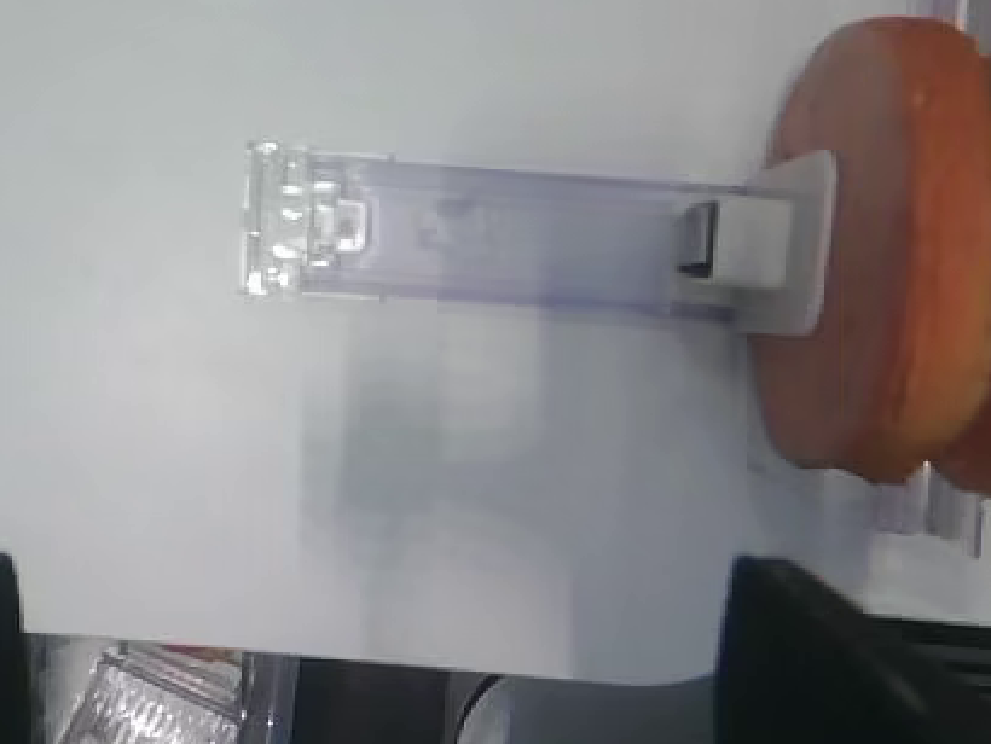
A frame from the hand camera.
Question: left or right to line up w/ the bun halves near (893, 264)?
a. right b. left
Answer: a. right

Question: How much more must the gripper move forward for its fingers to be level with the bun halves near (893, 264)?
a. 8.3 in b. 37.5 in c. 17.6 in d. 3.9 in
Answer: d. 3.9 in

